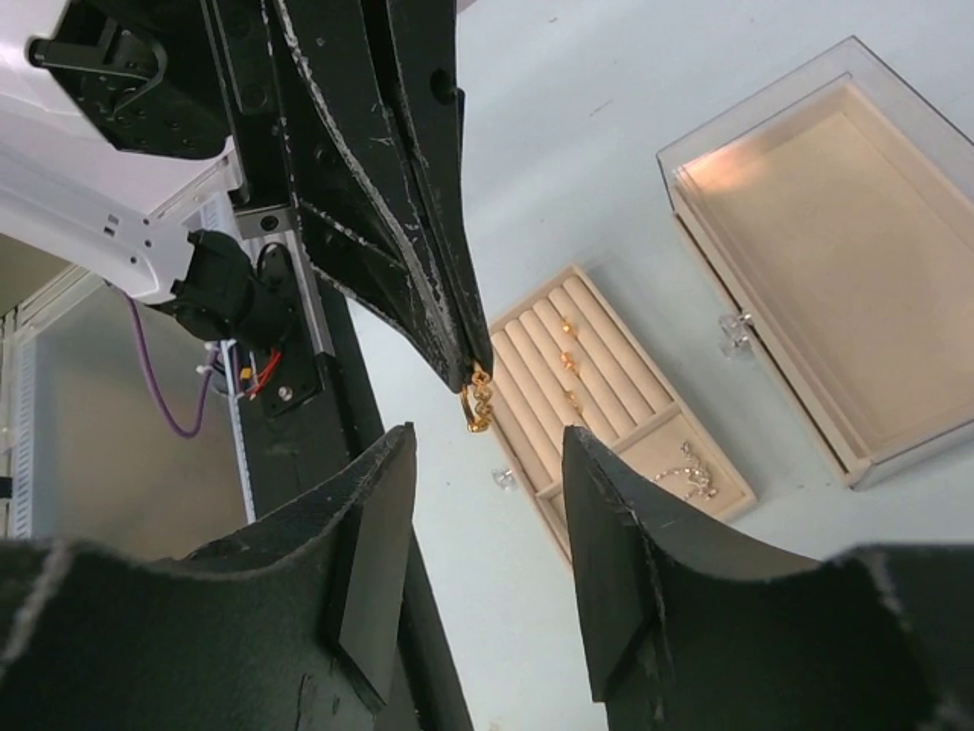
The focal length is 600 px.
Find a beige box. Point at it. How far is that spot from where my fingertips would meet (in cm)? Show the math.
Where the fingertips would meet: pixel (488, 436), depth ≈ 14.9 cm
Beige box: pixel (824, 197), depth ≈ 40.0 cm
Ahead = object depth - fingertip depth = 40.0 - 14.9 = 25.1 cm
Right of the fingertips ≈ 22.5 cm
Down from the fingertips ≈ -13.3 cm
Total distance = √(ahead² + right² + down²) = √(25.1² + 22.5² + (-13.3)²) = 36.2 cm
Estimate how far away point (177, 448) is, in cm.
66.1
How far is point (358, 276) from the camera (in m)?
0.194
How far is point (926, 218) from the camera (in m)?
0.369
